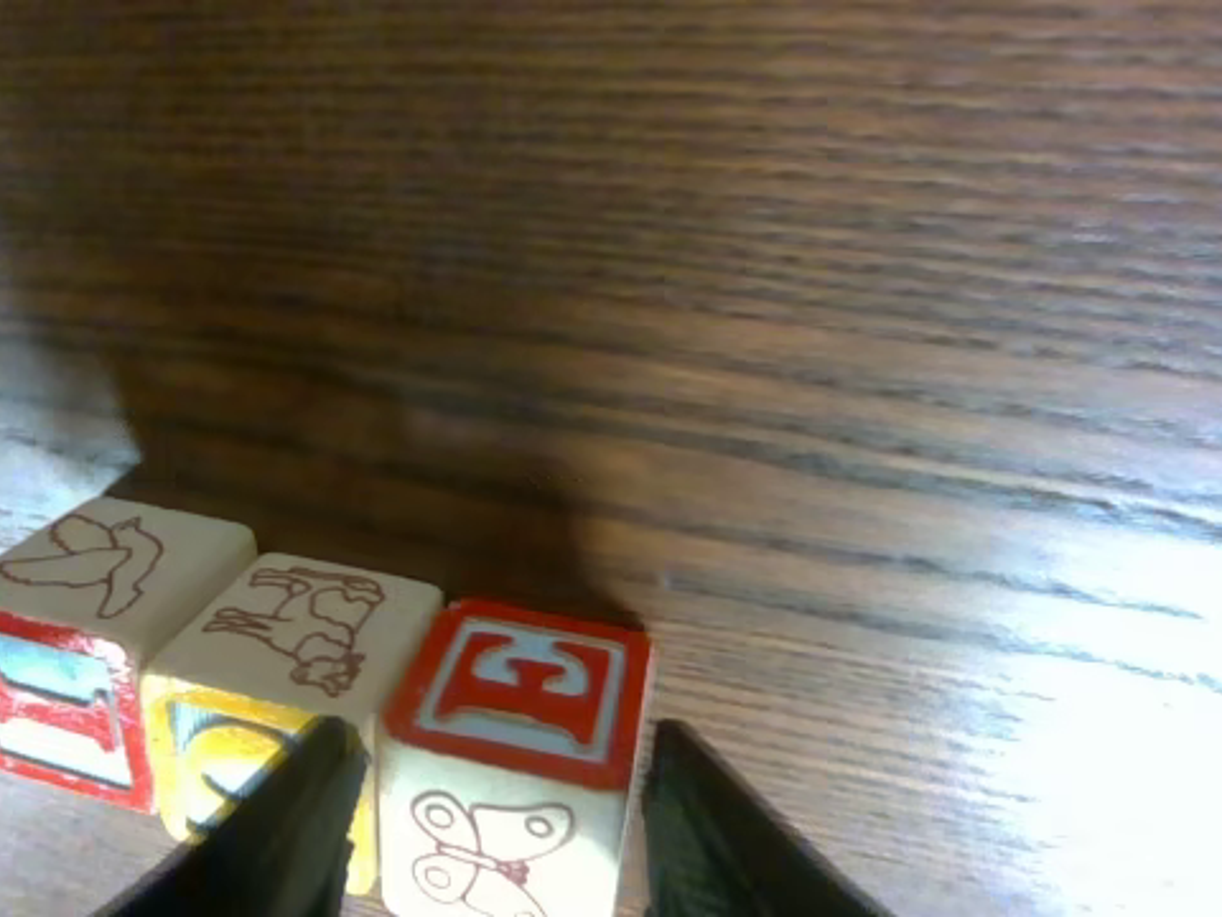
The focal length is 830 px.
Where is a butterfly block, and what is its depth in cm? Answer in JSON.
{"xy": [75, 607], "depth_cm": 10.3}
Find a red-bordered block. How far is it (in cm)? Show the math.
Position in the image: (520, 691)
Edges: (411, 665), (640, 715)
Apparent size = sqrt((640 - 411)^2 + (715 - 665)^2) = 234 px
True size ≈ 2.8 cm
Depth = focal length * true size / apparent size = 830 * 2.8 / 234 = 9.9 cm
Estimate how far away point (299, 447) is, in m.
0.118
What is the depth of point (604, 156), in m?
0.092
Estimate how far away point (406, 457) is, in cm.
11.4
